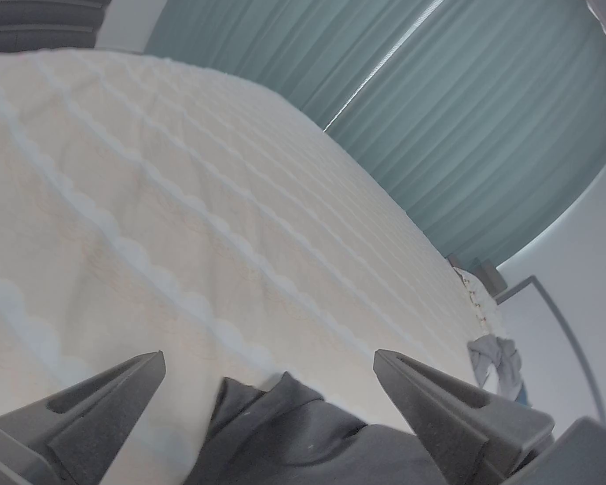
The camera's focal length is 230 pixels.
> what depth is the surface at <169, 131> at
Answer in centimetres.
23.6 centimetres
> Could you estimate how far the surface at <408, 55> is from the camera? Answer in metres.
1.142 metres
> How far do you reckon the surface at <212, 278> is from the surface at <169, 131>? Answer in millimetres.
207 millimetres
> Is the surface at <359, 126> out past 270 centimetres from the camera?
no
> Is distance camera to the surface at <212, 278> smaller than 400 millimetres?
yes
